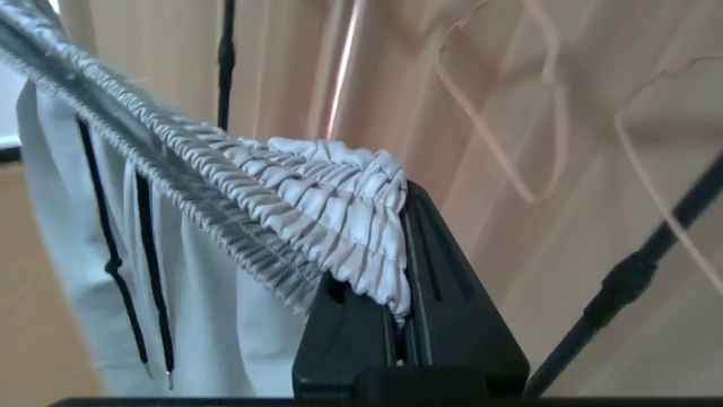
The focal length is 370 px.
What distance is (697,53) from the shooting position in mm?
466

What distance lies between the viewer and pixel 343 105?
2.511 ft

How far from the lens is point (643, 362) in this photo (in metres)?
0.67

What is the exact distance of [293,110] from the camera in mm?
834

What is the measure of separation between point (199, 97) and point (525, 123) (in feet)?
2.57

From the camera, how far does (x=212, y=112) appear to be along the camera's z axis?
952 mm

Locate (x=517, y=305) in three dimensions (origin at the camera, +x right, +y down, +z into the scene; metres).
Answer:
(0.324, 0.205, 0.742)

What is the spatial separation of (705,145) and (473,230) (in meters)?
0.37

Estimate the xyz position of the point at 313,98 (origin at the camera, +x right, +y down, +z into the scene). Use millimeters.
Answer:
(-98, -231, 804)

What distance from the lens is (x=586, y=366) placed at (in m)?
0.73

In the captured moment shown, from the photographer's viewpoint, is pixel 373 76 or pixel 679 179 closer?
pixel 679 179

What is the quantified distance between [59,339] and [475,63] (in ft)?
4.01

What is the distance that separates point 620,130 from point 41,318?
1.43 m

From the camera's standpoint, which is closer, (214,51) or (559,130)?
(559,130)

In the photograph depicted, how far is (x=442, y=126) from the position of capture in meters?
0.68

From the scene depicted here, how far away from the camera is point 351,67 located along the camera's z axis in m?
0.72

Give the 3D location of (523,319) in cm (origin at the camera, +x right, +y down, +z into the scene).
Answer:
(34.0, 23.6, 75.2)

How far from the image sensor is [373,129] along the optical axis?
2.475 feet

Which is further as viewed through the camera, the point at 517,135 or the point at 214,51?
the point at 214,51

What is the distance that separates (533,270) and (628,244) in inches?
6.30

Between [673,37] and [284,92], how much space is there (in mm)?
677
